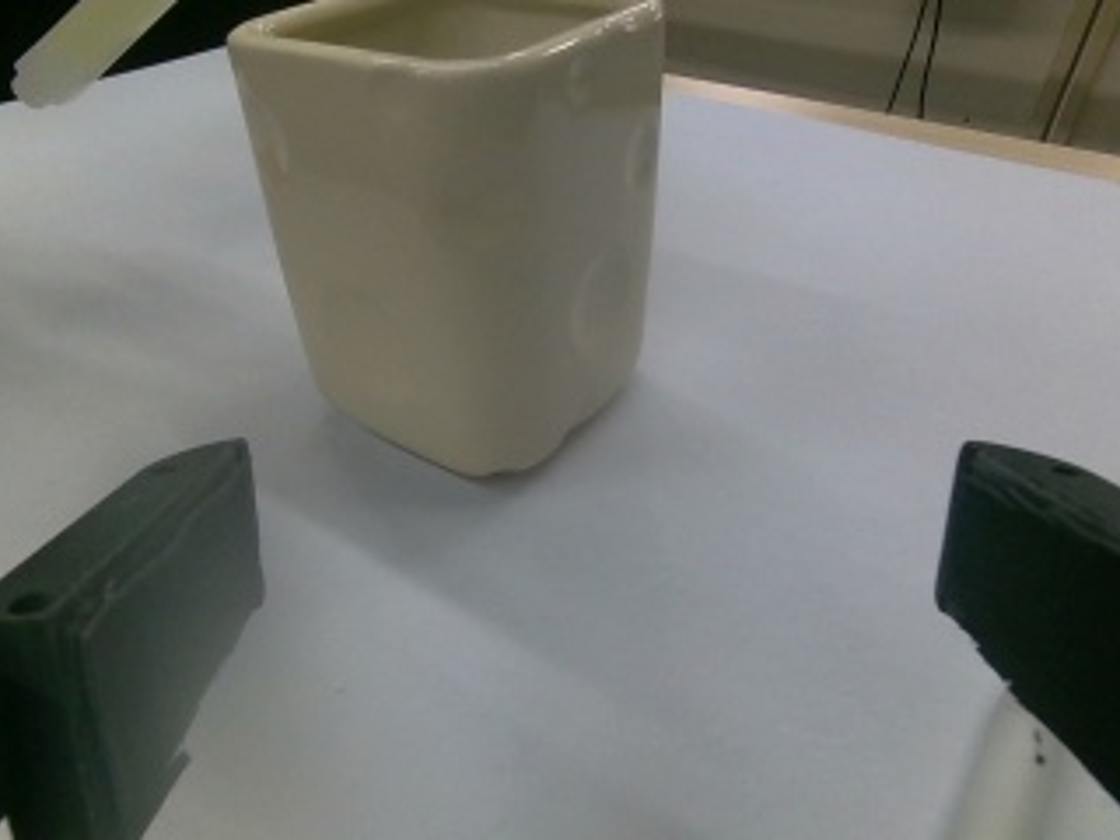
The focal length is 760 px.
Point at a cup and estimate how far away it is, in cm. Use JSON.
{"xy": [453, 113], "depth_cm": 13.9}
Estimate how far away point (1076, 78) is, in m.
1.177
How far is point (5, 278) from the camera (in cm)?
31.1
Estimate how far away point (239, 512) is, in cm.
8.4
